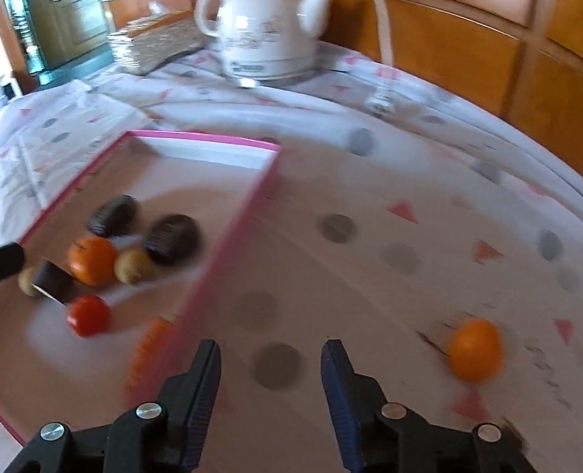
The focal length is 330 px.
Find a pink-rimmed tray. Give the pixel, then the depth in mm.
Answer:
(224, 256), 219 mm

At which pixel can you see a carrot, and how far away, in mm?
(149, 350), 171 mm

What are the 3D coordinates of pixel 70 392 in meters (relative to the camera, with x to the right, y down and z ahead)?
(-0.146, 0.102, 0.164)

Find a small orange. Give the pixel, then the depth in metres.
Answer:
(475, 350), 0.166 metres

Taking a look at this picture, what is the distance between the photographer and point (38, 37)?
8.191ft

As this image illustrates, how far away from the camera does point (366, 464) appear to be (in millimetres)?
60

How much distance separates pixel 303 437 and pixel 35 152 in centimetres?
52.4

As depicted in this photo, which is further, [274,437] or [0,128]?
[0,128]

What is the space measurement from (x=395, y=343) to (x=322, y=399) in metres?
0.060

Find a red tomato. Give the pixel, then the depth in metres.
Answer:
[89,315], 0.180 metres

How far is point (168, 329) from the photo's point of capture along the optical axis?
17.8 centimetres

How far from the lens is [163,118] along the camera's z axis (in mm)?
395

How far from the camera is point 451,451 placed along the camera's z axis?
6.1 cm

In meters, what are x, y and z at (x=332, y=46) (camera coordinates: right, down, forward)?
(0.072, -0.314, 0.477)

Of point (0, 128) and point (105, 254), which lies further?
point (0, 128)

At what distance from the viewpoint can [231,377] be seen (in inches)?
7.14

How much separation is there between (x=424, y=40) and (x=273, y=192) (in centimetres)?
32.5

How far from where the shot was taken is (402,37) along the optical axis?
1.291 ft

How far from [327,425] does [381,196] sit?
19.6cm

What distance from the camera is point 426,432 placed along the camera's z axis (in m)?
0.064

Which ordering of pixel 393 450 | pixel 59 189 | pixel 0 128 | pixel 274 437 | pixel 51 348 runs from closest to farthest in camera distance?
pixel 393 450, pixel 274 437, pixel 51 348, pixel 59 189, pixel 0 128

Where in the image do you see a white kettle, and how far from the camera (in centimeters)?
(264, 31), 38.2 centimeters
